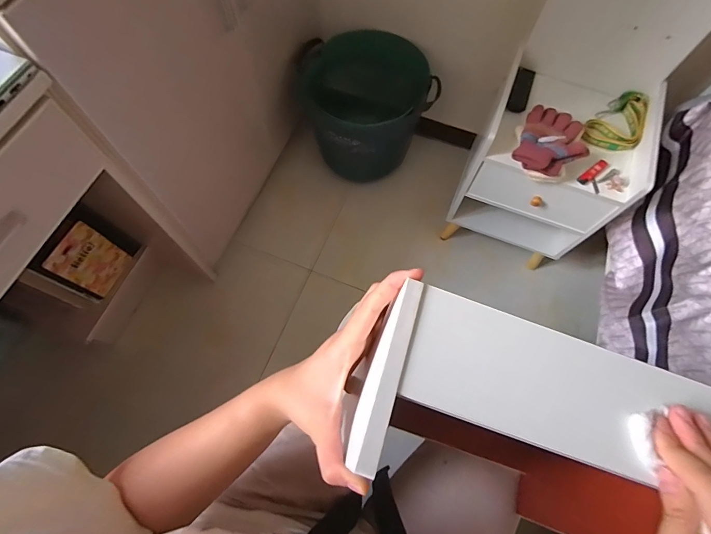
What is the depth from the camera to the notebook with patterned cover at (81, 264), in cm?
91.8
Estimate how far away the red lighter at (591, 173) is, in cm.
79.6
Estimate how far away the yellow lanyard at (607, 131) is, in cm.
82.6
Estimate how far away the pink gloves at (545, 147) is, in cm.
78.1
